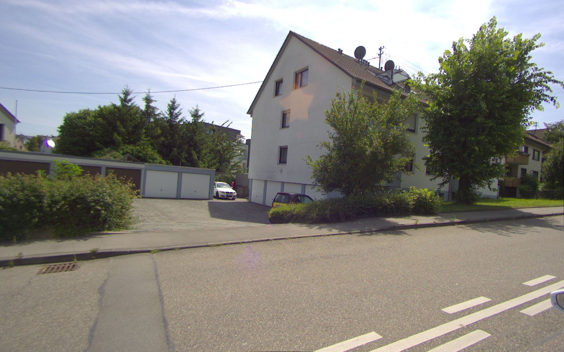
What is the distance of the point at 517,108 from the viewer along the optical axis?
1533 cm

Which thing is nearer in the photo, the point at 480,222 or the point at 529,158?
the point at 480,222

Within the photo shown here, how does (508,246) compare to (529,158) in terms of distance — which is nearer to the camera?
(508,246)

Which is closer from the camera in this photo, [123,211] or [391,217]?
[123,211]

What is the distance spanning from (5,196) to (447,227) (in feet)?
36.1

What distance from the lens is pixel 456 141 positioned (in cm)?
1484

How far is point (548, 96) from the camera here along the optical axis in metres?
13.5

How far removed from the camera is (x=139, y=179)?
2137 centimetres

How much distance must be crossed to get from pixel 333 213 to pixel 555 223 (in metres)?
7.86

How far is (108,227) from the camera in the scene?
6.62 meters

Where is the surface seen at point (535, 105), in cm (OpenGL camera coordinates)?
(1273, 356, -1466)

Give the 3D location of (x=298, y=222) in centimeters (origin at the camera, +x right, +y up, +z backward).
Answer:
(43, -128, -864)

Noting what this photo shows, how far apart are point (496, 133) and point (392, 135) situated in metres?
8.63

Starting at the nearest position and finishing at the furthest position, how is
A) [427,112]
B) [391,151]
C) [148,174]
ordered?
1. [391,151]
2. [427,112]
3. [148,174]

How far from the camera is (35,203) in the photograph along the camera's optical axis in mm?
5940

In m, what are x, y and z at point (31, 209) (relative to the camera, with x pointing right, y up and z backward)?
(-5.10, -0.61, -5.84)

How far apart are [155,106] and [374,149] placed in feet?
87.7

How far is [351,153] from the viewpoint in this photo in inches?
437

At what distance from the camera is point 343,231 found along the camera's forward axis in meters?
7.67

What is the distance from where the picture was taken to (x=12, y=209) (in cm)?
576

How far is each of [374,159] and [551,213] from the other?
32.0 ft

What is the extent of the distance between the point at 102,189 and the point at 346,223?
21.2 feet

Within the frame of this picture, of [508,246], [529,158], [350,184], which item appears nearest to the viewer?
[508,246]
